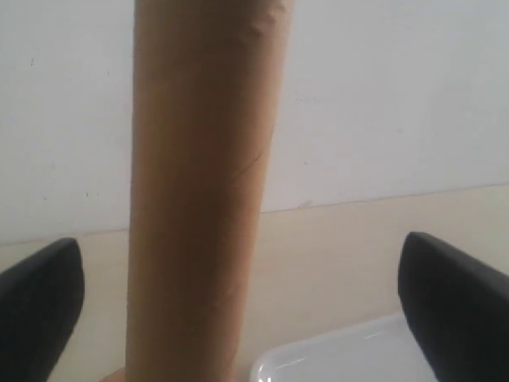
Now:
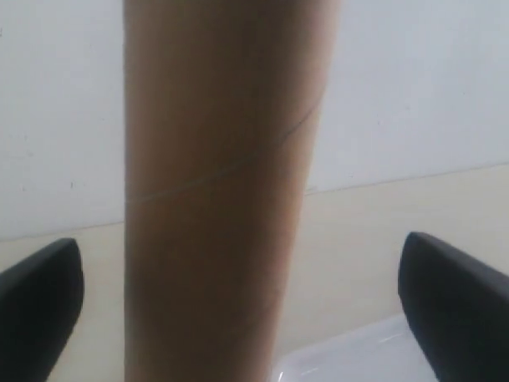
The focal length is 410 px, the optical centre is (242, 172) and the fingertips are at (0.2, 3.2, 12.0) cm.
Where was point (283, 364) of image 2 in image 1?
[265, 358]
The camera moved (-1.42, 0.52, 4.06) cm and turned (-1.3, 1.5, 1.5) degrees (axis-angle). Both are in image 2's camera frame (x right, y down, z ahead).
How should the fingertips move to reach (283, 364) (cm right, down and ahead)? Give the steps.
Match in image 1: (265, 358)
Lens distortion: small
Without the rotation = (265, 358) rotated by (1.3, -1.5, -1.5) degrees = (259, 346)
Parallax in x = 259 − 283 = -24 px
Pixels from centre = 259 − 242 = 17 px
Depth = (focal length × move right − pixels from centre × move ahead) ÷ parallax = (410 × (-1.42) − 17 × 4.06) ÷ (-24) = (-582.2 − 69.02) ÷ (-24) = -651.22 ÷ (-24) = 27.1 cm
Right of the camera = (x − centre x) × depth ÷ focal length = (283 − 242) × 27.1 ÷ 410 = 2.7 cm
Down from the camera = (y − centre y) × depth ÷ focal length = (364 − 172) × 27.1 ÷ 410 = 12.7 cm
From the fingertips = (right, down, depth) − fingertips = (2.7, 12.7, 27.1) − (0.2, 3.2, 12.0) = (2.5, 9.5, 15.1) cm
Would closing now pinch that exact spot? no
